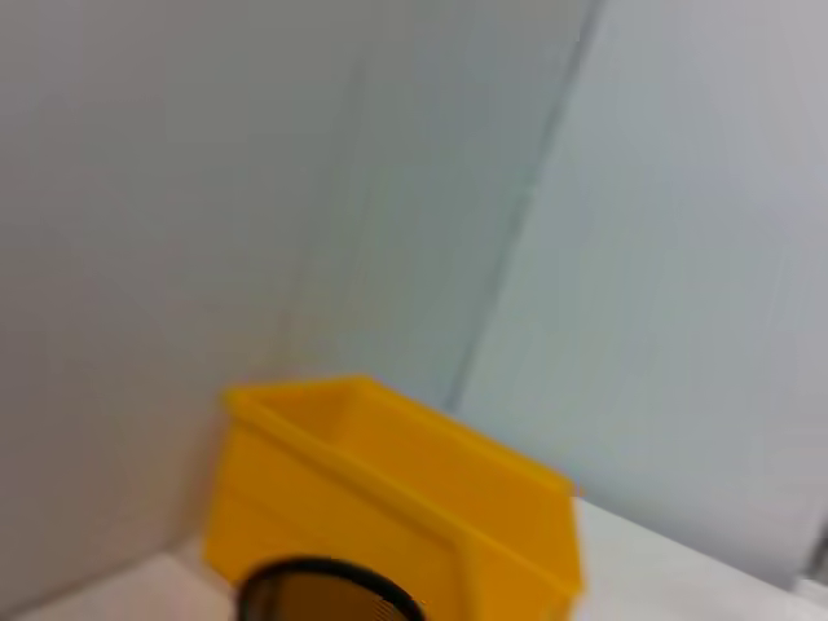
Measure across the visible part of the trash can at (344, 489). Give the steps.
Physical span ≈ 23.0 cm
Opposite edges: (217, 466), (575, 531)
Span in pixels = √((575 - 217)² + (531 - 466)²) = 364 px
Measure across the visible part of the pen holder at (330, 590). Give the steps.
Physical span ≈ 7.3 cm
Opposite edges: (238, 588), (401, 588)
Span in pixels = 401 - 238 = 163 px
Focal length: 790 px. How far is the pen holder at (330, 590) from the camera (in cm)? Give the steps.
Depth = focal length × physical span / span in pixels = 790 × 7.3 / 163 = 35.4 cm
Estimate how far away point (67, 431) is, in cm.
40.2
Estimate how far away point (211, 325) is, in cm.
46.8
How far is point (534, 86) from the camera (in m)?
0.777
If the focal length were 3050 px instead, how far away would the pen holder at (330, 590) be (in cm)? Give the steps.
Depth = focal length × physical span / span in pixels = 3050 × 7.3 / 163 = 136.6 cm
